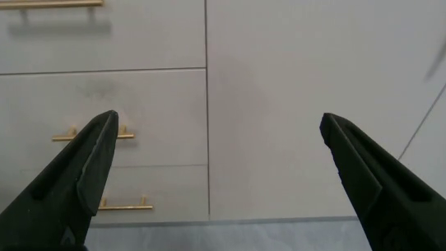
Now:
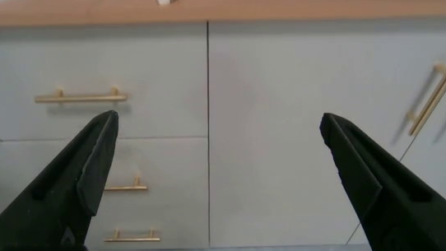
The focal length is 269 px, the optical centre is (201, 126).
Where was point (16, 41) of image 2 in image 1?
out of view
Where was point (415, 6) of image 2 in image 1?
out of view
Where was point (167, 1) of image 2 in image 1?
out of view
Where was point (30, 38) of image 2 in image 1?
out of view
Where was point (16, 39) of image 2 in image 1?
out of view
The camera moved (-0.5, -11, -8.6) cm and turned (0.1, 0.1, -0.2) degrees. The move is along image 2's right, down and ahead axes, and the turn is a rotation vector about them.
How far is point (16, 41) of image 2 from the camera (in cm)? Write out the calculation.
In image 1: out of view, so can't triangulate
Depth: about 36.5 cm
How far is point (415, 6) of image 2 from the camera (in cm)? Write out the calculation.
In image 1: out of view, so can't triangulate
Depth: about 32.8 cm
